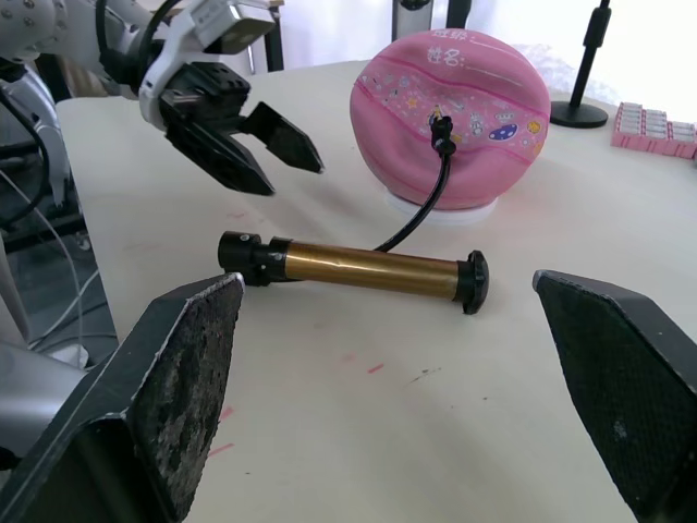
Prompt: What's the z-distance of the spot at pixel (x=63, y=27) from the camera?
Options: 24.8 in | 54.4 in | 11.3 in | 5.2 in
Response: 11.3 in

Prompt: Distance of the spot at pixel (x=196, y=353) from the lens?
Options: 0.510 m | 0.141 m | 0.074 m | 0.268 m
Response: 0.074 m

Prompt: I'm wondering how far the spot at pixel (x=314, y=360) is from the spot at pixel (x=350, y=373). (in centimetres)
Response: 2.5 cm

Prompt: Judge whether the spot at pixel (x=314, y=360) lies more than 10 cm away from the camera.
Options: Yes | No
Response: Yes

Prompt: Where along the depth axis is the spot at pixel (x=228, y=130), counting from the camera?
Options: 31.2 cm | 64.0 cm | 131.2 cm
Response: 31.2 cm

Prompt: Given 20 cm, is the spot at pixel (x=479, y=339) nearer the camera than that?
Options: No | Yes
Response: No

